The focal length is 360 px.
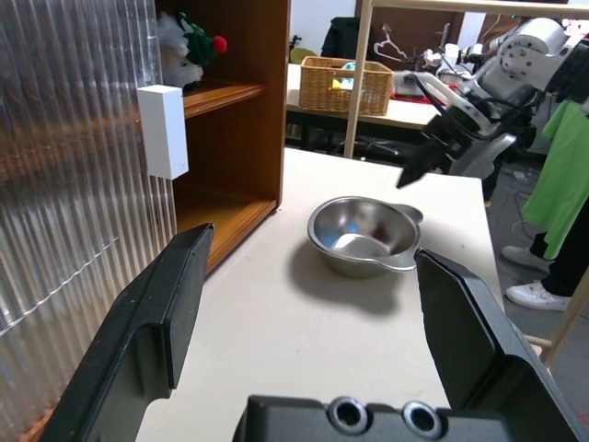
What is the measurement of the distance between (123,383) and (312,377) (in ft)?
0.750

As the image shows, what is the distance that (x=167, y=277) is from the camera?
0.076 m

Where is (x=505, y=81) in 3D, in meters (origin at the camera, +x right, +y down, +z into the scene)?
(0.226, -0.150, 0.383)

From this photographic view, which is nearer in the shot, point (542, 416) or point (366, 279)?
point (542, 416)

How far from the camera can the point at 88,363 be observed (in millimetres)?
61

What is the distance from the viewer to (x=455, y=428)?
0.195 ft

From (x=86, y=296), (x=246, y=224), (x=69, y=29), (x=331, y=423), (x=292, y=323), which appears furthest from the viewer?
(x=246, y=224)

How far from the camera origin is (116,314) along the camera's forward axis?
2.70 inches

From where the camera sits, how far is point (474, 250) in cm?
42.7

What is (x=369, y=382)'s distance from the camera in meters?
0.268

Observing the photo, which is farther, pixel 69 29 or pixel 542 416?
pixel 69 29

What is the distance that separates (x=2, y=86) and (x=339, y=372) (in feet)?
0.860

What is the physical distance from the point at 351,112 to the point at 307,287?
63.0cm

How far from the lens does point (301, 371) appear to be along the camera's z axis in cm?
27.3

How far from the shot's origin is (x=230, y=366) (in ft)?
0.891

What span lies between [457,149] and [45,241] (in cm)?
40.6

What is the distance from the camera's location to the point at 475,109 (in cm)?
39.3

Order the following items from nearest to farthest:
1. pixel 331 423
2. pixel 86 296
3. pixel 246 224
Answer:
pixel 331 423
pixel 86 296
pixel 246 224

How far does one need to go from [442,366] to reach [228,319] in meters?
0.251

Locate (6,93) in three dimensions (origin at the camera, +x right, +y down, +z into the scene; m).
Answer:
(-0.117, -0.052, 0.146)

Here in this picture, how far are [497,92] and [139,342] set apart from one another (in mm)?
439

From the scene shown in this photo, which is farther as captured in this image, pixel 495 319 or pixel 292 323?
pixel 292 323

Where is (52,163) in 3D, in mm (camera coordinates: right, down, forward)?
(-116, -28, 173)
